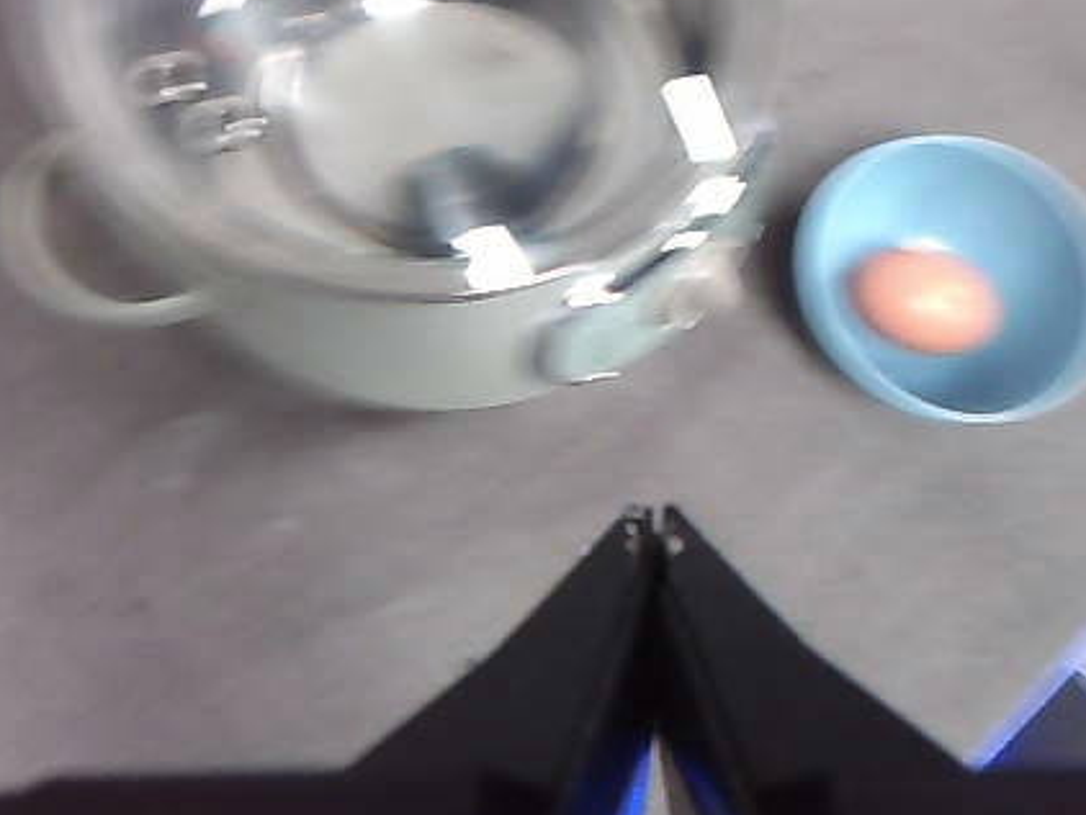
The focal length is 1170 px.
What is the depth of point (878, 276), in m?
0.464
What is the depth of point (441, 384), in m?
0.399
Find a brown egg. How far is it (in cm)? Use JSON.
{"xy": [922, 296], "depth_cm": 45.5}
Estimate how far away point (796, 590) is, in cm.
46.2
